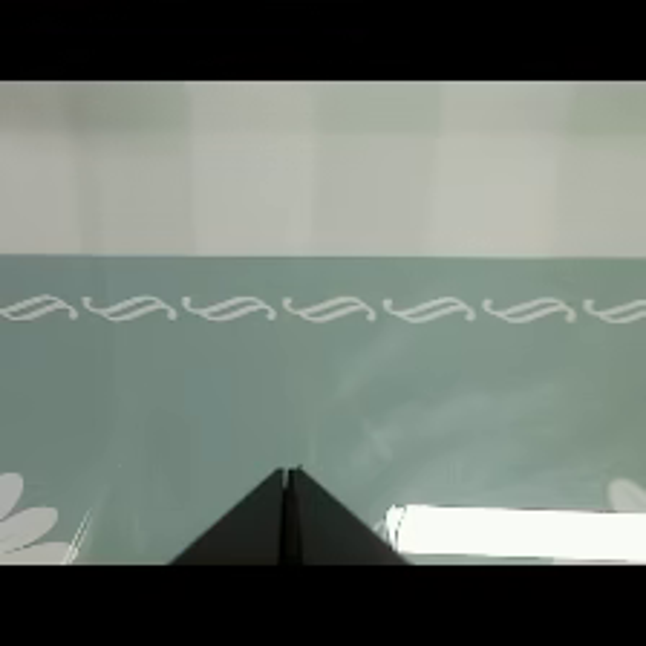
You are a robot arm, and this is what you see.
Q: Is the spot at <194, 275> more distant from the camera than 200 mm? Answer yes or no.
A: Yes
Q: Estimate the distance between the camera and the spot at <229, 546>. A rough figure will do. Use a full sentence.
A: The spot at <229, 546> lies at roughly 139 mm from the camera.
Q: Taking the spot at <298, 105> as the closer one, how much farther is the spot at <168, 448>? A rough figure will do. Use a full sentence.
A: The additional distance from the camera to the spot at <168, 448>, beyond the spot at <298, 105>, is 44 mm.
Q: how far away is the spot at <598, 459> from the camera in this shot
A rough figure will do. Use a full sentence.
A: In camera coordinates, the spot at <598, 459> has a depth of 279 mm.
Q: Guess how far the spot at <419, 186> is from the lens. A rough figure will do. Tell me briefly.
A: The spot at <419, 186> is at a depth of 241 mm.
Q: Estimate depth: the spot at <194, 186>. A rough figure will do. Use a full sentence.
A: The spot at <194, 186> appears at a camera distance of 240 mm.
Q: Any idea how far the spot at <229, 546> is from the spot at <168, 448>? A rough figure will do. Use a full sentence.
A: The spot at <229, 546> and the spot at <168, 448> sit about 142 mm from each other.
